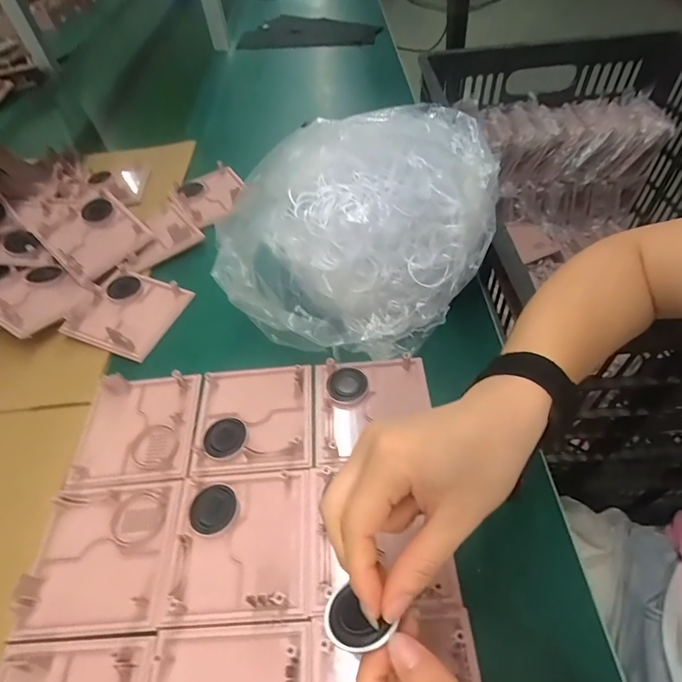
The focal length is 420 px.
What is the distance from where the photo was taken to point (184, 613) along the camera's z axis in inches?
11.94

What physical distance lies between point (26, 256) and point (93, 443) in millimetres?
300

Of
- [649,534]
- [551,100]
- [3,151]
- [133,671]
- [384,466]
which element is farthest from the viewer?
[551,100]

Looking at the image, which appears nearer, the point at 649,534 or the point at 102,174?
the point at 649,534

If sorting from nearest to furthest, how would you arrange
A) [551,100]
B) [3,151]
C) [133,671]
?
[133,671] → [3,151] → [551,100]

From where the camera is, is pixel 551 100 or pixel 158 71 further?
pixel 158 71

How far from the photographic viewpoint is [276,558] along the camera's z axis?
324 mm

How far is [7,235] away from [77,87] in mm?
1671

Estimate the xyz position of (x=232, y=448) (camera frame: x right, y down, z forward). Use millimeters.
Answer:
(-97, 96, 379)

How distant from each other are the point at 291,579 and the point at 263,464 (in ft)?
0.310

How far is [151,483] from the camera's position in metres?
0.366

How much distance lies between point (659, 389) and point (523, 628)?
0.876ft

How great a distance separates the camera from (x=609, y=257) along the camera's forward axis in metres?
0.301

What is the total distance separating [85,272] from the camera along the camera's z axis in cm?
52.4

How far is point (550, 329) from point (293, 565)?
0.837ft

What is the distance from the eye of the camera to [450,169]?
0.369 metres

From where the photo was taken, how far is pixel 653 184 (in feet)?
2.726

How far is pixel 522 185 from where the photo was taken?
0.832 metres

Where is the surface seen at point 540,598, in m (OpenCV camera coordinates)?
(0.152, 0.196, 0.323)

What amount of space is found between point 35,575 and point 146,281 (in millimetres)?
322

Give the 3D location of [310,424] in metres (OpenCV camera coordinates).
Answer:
(-0.028, 0.077, 0.390)

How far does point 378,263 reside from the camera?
407 millimetres

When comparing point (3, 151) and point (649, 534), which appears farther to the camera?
point (3, 151)
